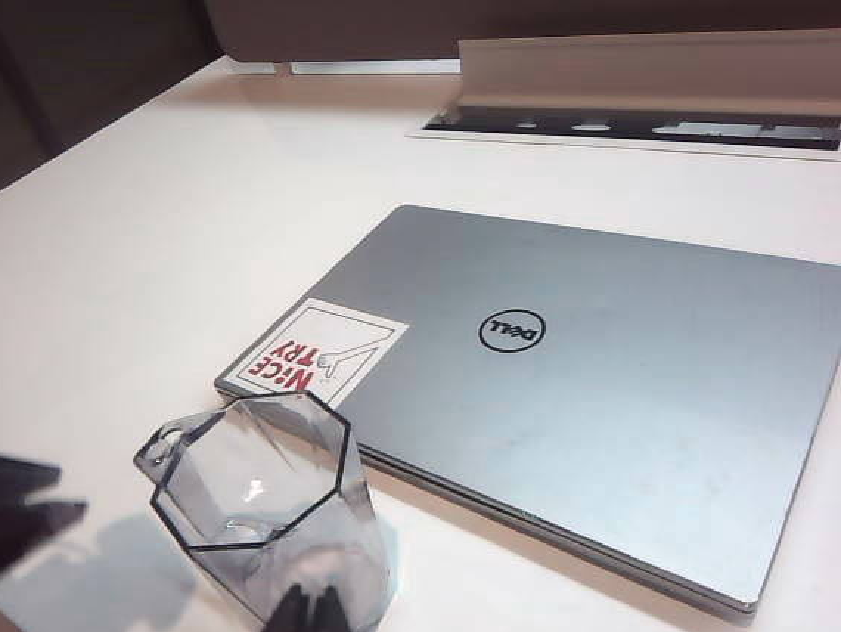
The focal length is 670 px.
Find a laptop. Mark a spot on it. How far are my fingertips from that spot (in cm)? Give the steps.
Where the fingertips would meet: at (314, 613), depth ≈ 9.6 cm
Laptop: at (590, 384), depth ≈ 36.0 cm
Forward = object depth - fingertip depth = 36.0 - 9.6 = 26.4 cm
Right of the fingertips ≈ 12.3 cm
Down from the fingertips ≈ -2.0 cm
Straight-line distance = sqrt(forward^2 + right^2 + down^2) = sqrt(26.4^2 + 12.3^2 + (-2.0)^2) = 29.2 cm
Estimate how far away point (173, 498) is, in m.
0.273
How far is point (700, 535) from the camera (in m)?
0.285
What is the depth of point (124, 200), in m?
0.755
